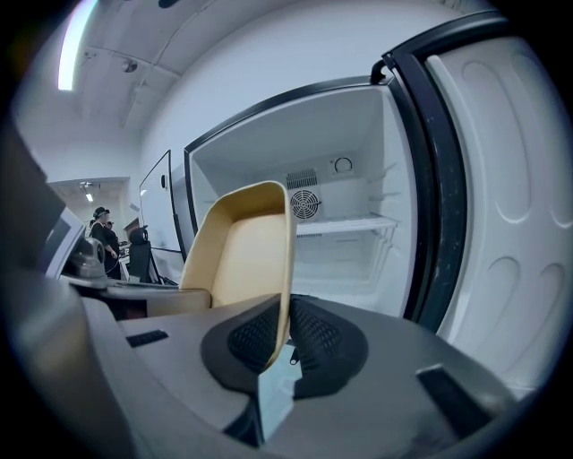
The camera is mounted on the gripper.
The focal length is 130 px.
Query: Order the spot at pixel [278, 286] and the spot at pixel [201, 140] by distance to the camera: which is closest?
Result: The spot at pixel [278, 286]
Query: Is the spot at pixel [375, 287] more in the foreground than the spot at pixel [400, 286]?
Result: No
Query: What is the Euclidean distance between the spot at pixel [278, 286] and the spot at pixel [201, 140]?
Result: 0.294 metres
Query: The spot at pixel [300, 188] and the spot at pixel [195, 302]: distance?
Result: 0.346 metres
Query: Measure how far the spot at pixel [400, 286] and the spot at pixel [375, 287] are from each other.
Result: 0.145 metres
